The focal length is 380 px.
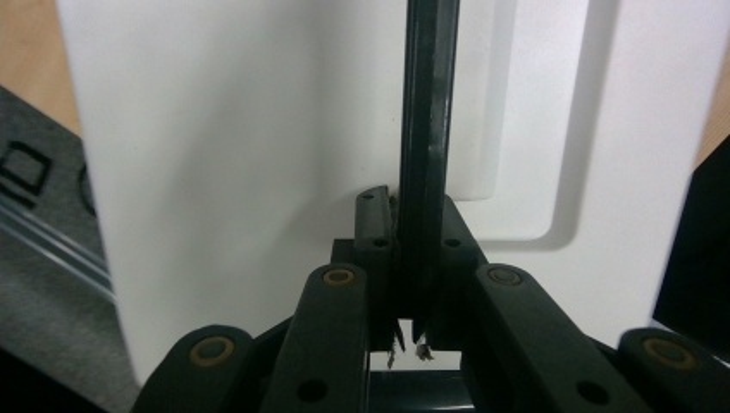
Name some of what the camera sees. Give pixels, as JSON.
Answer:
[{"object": "handle bar", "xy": [426, 129]}]

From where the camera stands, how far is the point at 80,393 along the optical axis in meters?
1.00

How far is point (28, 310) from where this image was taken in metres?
0.94

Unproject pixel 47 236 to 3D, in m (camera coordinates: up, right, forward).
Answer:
(-0.072, -0.769, 0.896)

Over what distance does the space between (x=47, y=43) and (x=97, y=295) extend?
2.923 ft

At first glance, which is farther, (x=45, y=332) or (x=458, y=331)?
(x=45, y=332)

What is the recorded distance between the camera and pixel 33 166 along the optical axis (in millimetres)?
857

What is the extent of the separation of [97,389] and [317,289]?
1.26m

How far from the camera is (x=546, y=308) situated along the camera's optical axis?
6.5 cm

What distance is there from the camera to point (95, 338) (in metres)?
0.96

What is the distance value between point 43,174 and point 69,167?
0.07 m

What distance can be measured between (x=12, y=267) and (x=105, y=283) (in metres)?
0.23

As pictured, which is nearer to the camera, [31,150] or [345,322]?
[345,322]

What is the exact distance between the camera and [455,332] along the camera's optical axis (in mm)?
81

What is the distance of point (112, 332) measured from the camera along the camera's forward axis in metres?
0.95

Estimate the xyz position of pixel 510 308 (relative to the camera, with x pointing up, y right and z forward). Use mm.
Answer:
(-18, 25, 65)

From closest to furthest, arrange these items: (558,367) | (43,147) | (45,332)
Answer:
(558,367), (43,147), (45,332)

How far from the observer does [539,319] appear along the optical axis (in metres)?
0.06
